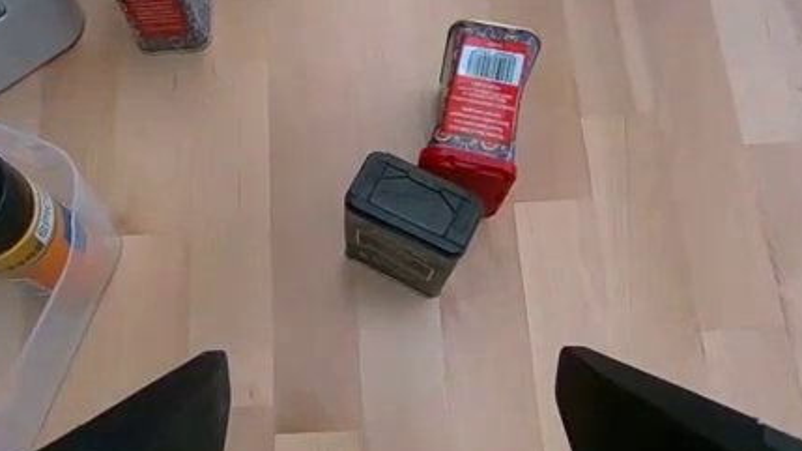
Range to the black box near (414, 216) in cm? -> Approximately 26.7 cm.
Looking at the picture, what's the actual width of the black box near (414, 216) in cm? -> Approximately 5.7 cm.
